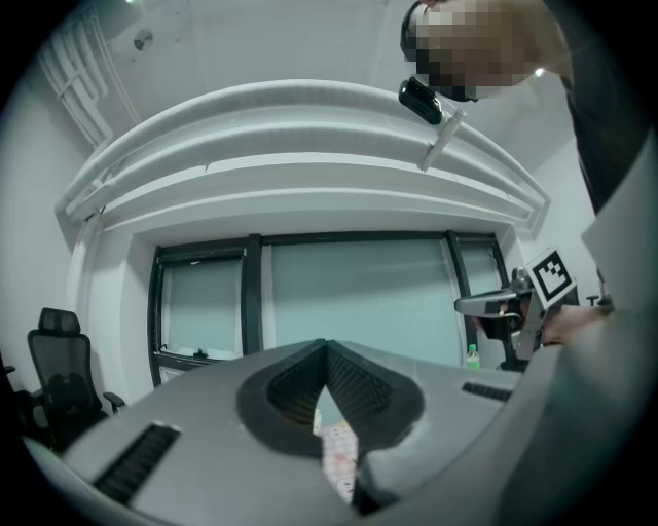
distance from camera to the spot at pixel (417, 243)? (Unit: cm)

Looks like 122.0 centimeters.

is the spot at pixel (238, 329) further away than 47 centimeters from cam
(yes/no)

yes

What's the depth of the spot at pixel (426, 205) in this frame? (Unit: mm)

I'd estimate 931 millimeters.

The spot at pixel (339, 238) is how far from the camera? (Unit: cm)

It's about 109.3 centimeters away.

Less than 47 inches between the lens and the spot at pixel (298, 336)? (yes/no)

yes

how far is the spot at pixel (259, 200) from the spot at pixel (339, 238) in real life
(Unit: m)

Just about 0.582 meters.

